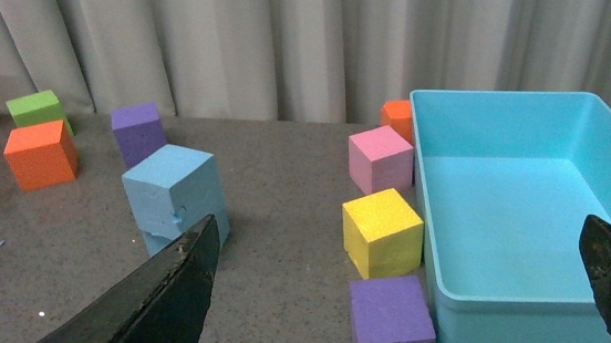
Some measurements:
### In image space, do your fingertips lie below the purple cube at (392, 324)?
No.

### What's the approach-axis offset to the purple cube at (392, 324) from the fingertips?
13.2 centimeters or so.

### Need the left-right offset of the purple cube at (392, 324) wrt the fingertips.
Approximately 1.9 centimeters to the right.

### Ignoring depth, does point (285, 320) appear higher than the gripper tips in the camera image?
No.

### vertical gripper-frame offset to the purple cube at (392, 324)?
It's 21.8 centimeters down.

